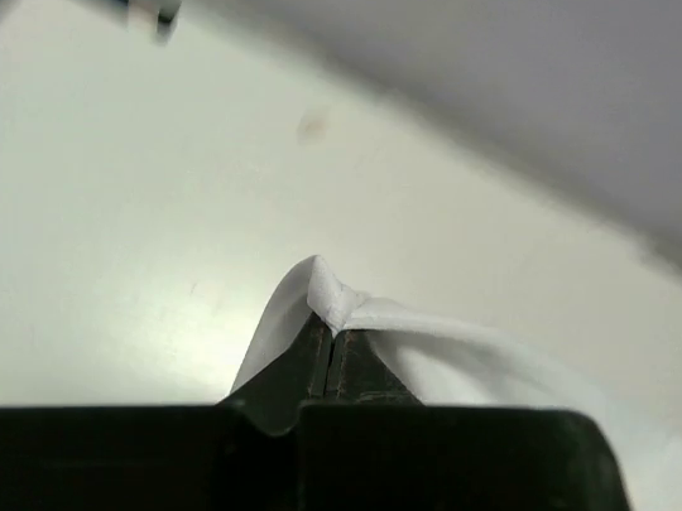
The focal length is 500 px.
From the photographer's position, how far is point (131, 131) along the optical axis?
0.46 metres

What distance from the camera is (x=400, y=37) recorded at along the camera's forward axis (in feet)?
1.54

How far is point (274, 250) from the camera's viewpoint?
1.539 ft

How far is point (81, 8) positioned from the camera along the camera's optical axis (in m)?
0.48

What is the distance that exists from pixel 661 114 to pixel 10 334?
585 mm

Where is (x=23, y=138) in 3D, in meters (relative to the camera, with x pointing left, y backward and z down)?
(0.264, -0.420, -0.098)

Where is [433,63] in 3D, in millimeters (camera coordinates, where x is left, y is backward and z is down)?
(-91, -484, -187)

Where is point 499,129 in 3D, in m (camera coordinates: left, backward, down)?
(-0.171, -0.531, -0.136)

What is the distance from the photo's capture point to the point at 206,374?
413mm

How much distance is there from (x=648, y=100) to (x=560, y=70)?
0.286 ft

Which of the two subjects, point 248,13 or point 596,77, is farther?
point 248,13

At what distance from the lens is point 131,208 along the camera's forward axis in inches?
17.07

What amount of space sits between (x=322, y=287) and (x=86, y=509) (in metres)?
0.11

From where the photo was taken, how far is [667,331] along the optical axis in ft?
2.07

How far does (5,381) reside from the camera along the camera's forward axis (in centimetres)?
36.3

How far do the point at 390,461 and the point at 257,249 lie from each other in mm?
439

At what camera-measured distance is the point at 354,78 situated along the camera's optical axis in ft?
1.74

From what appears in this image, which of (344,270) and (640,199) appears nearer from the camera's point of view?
(344,270)

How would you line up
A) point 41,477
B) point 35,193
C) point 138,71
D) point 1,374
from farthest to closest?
1. point 138,71
2. point 35,193
3. point 1,374
4. point 41,477

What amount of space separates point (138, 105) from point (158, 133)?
32mm

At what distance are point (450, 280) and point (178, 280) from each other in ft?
0.91

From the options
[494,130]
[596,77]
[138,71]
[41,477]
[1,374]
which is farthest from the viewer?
[494,130]

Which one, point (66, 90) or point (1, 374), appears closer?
point (1, 374)
